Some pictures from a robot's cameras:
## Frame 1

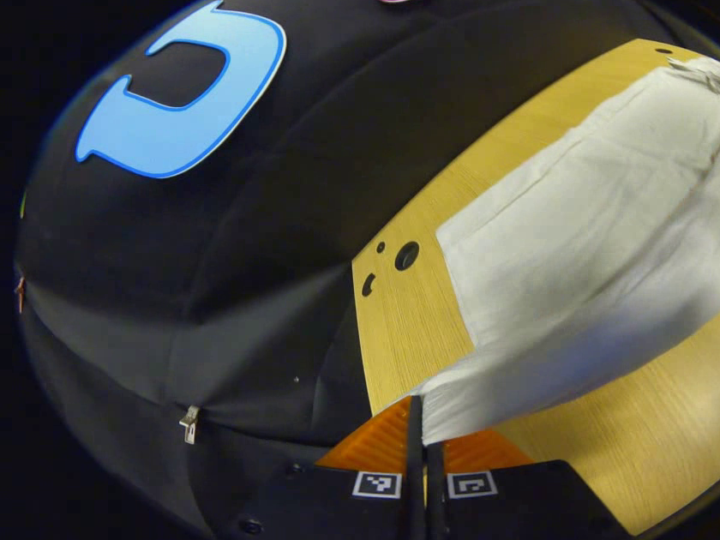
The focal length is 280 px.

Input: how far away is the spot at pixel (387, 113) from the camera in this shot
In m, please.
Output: 0.344 m
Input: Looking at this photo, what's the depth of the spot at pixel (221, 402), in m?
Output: 0.500 m
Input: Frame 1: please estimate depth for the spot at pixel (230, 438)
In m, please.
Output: 0.468 m
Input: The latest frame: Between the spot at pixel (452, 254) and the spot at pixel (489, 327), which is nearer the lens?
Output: The spot at pixel (489, 327)
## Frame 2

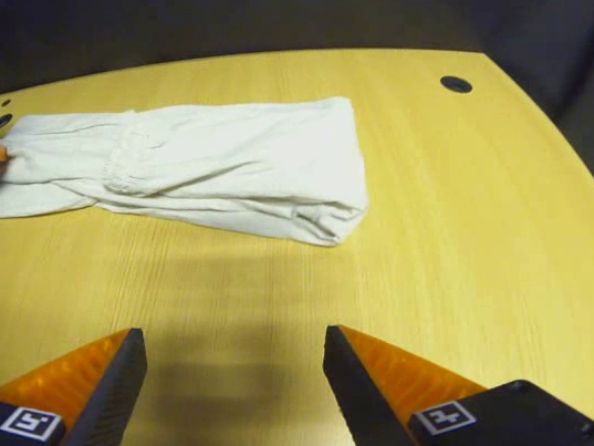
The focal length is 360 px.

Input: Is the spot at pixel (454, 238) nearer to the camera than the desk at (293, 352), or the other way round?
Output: The desk at (293, 352)
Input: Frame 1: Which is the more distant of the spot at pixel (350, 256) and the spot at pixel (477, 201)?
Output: The spot at pixel (350, 256)
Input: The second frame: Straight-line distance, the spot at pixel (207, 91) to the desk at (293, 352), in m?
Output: 0.439 m
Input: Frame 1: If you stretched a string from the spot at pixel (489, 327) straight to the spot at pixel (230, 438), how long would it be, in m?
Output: 0.623 m
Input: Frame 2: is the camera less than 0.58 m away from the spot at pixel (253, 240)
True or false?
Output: True
